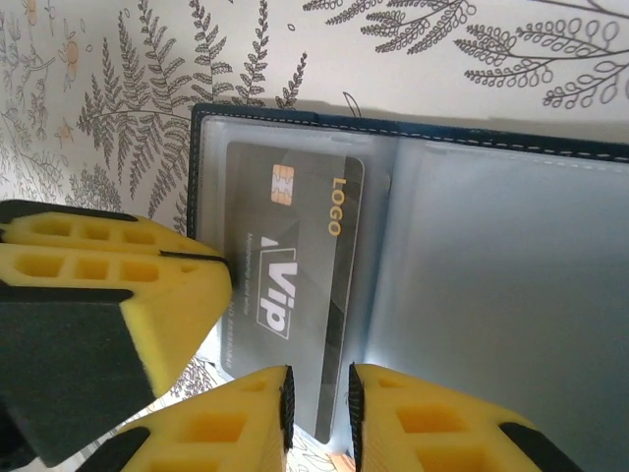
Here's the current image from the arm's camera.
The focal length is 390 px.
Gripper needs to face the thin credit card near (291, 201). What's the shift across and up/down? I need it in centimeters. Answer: Left: 0.8 cm / up: 3.3 cm
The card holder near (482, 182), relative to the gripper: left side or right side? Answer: Right
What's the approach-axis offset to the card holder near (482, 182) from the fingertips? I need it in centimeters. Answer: 1.8 cm
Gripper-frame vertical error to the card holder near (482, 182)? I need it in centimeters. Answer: Up: 4.5 cm
